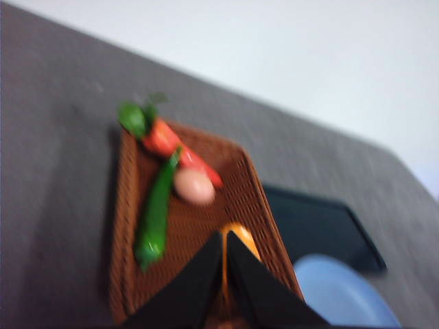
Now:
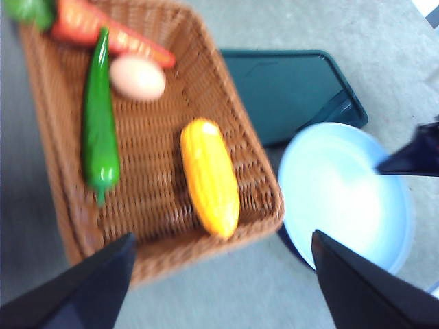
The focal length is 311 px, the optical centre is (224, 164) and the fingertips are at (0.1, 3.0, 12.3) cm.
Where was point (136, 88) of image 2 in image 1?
[191, 193]
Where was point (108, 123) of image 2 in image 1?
[163, 210]
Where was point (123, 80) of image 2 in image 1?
[181, 186]
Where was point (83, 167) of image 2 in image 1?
[136, 239]
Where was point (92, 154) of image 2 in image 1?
[147, 229]
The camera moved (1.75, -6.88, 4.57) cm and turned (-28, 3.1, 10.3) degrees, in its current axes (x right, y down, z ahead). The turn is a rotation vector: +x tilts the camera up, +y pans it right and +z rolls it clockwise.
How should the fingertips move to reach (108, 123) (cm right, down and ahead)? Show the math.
Match in image 1: (163, 210)
Lens distortion: small
Without the rotation = (163, 210) rotated by (28, -3.1, -10.3) degrees = (138, 67)
Shift in y = 67 - 123 = -56 px
Pixels from centre = 67 - 164 = -97 px
Depth = (focal length * move down - pixels from centre * move ahead) / shift = (311 * (-6.88) - (-97) * 4.57) / (-56) = (-2139.68 - (-443.29)) / (-56) = -1696.39 / (-56) = 30.3 cm
Right of the camera = (x - centre x) * depth / focal length = (108 - 224) * 30.3 / 311 = -11.3 cm
Down from the camera = (y - centre y) * depth / focal length = (123 - 164) * 30.3 / 311 = -4.0 cm
From the fingertips = (right, down, depth) - fingertips = (-11.3, -4.0, 30.3) - (0.1, 3.0, 12.3) = (-11.4, -7.0, 18.0) cm
If I closed now, would that point be between the fingertips? no
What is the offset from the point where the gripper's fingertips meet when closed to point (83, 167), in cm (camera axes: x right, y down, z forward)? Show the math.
Match in image 1: (136, 239)
Lens distortion: small
Without the rotation = (136, 239) rotated by (28, -3.1, -10.3) degrees = (119, 101)
Shift in y = 101 - 167 = -66 px
Pixels from centre = 101 - 164 = -63 px
Depth = (focal length * move down - pixels from centre * move ahead) / shift = (311 * (-6.88) - (-63) * 4.57) / (-66) = (-2139.68 - (-287.91)) / (-66) = -1851.77 / (-66) = 28.1 cm
Right of the camera = (x - centre x) * depth / focal length = (83 - 224) * 28.1 / 311 = -12.7 cm
Down from the camera = (y - centre y) * depth / focal length = (167 - 164) * 28.1 / 311 = 0.3 cm
From the fingertips = (right, down, depth) - fingertips = (-12.7, 0.3, 28.1) - (0.1, 3.0, 12.3) = (-12.8, -2.7, 15.8) cm
If I closed now, would that point be between the fingertips? no
